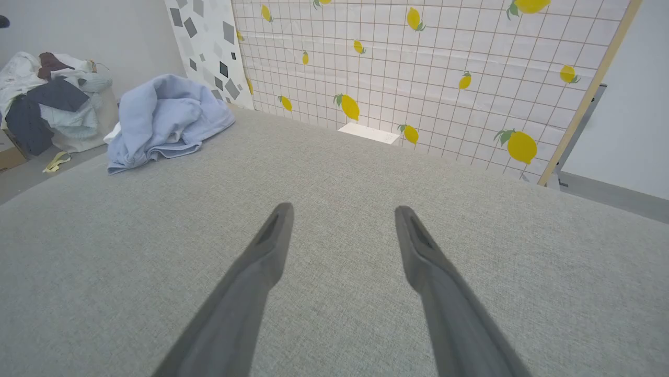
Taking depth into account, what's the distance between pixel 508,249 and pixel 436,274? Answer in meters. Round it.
0.22 metres.
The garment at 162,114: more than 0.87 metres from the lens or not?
No.
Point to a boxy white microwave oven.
Not in view.
